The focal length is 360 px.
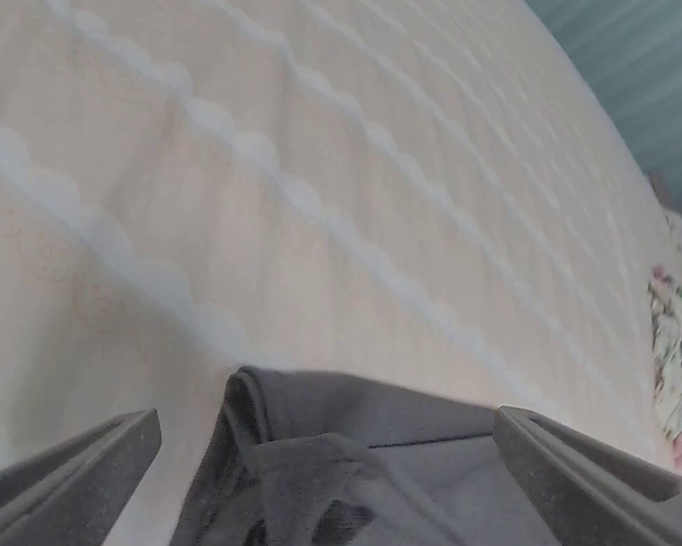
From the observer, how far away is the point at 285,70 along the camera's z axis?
195 millimetres

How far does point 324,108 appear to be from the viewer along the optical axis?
0.205 metres

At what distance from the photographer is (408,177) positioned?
23.3cm

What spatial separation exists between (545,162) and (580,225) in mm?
95

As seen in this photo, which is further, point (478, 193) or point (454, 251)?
point (478, 193)

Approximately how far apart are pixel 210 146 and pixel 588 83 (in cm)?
172.2

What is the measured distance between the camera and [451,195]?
0.839ft

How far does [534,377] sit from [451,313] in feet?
0.348

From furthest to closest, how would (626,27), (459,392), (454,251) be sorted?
(626,27)
(454,251)
(459,392)

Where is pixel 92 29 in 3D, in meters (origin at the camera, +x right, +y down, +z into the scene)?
(-0.121, -0.116, 0.132)

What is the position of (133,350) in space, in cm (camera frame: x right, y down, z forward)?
(-7.3, 2.9, 11.8)

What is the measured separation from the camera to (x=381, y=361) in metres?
0.181

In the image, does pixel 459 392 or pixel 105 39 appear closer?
pixel 105 39

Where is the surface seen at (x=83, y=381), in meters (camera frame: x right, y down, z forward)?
(-0.086, 0.038, 0.105)

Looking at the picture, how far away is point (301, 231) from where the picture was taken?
173 millimetres

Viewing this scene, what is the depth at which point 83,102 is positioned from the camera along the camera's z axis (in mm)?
124

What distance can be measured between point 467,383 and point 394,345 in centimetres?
6.3

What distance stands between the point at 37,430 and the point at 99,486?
0.175 feet

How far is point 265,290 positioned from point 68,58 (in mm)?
140

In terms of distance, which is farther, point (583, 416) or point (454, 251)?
point (583, 416)

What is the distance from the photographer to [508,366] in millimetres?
245

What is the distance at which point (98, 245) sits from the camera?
118 millimetres

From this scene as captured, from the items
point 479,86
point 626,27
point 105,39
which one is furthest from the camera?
point 626,27
